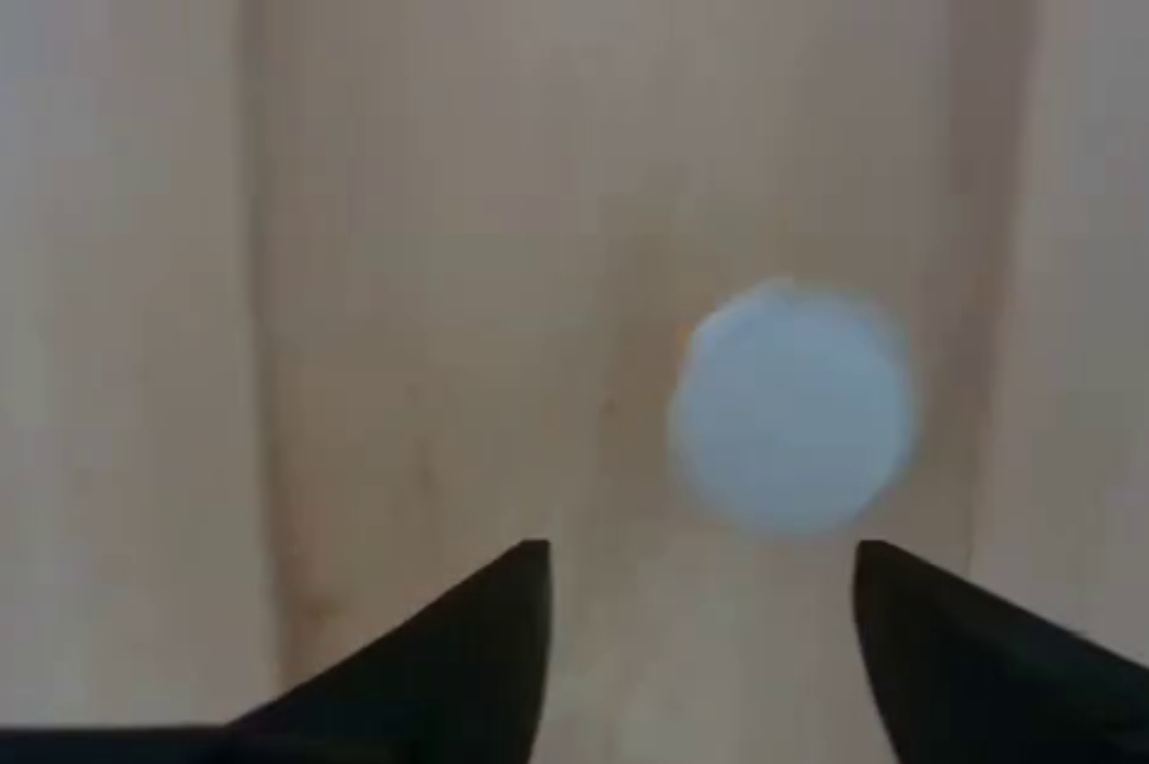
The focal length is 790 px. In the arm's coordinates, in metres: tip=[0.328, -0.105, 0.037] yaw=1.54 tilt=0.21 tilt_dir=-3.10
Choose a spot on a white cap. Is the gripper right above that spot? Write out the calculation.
White cap: pixel (792, 439)
Spot straight below the gripper: (699, 506)
Offset right in the picture ≈ 0.008 m
Offset up in the picture ≈ 0.020 m
Picture right, in the arm's axes = (cos(yaw), sin(yaw)) = (cos(1.54), sin(1.54)) = (0.031, 1.000)
Picture up, in the arm's axes = (-sin(yaw), cos(yaw)) = (-1.000, 0.031)
Move = offset right × picture right + offset up × picture up = 0.008 × (0.031, 1.000) + 0.020 × (-1.000, 0.031) = (-0.020, 0.009) m
Target = tip + move = (0.328, -0.105) + (-0.020, 0.009) = (0.308, -0.096) m
Distance to move = √((-0.020)² + 0.009²) = 0.022 m
Lined up (within 0.02 m)? 0.022 ≥ 0.02, so no
